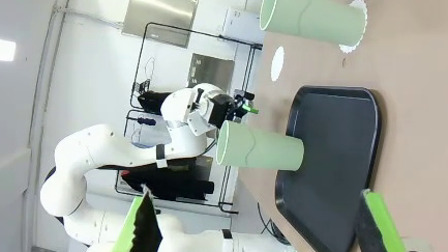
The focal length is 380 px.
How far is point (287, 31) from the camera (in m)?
0.599
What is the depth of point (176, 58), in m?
4.250
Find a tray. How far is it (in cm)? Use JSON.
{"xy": [330, 170], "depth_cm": 59.7}
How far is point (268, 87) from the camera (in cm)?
105.4
